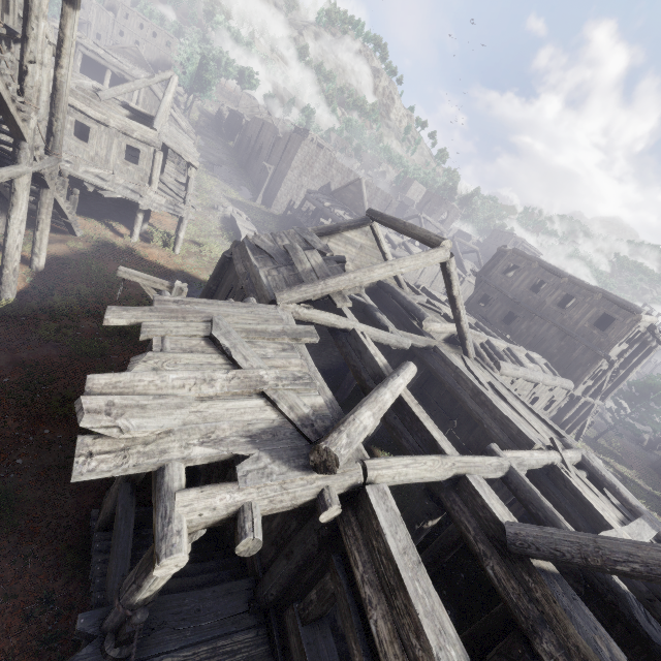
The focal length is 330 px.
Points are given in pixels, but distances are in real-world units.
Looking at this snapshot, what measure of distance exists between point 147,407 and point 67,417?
7136 millimetres

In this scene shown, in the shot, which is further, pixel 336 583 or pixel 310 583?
pixel 310 583

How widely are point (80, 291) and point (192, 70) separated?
6577cm

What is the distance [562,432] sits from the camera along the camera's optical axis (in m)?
10.5

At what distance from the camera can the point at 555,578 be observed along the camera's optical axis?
4789 millimetres

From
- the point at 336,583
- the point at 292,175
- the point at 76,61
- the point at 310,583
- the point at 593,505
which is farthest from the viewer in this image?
the point at 292,175

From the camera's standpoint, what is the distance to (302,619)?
15.7ft

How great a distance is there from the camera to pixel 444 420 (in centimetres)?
1380

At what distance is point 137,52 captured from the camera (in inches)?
1941

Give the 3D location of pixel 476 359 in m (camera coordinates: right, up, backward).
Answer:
(5.77, -1.16, -13.05)

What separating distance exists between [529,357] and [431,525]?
48.2 ft

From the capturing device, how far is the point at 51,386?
31.6 ft

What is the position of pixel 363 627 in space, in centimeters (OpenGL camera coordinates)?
(40, -365, -406)

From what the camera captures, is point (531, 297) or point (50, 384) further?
point (531, 297)

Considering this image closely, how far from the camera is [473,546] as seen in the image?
5484mm

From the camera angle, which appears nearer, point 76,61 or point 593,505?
point 593,505

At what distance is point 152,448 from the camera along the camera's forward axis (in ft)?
13.0

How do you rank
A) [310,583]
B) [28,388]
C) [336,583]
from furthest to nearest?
[28,388]
[310,583]
[336,583]

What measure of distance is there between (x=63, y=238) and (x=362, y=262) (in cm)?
1471

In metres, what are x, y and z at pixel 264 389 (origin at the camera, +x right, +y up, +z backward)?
(-1.05, -0.95, -5.29)

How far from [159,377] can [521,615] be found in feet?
20.4

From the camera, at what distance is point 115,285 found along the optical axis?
14359 millimetres

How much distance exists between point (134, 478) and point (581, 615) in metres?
7.27
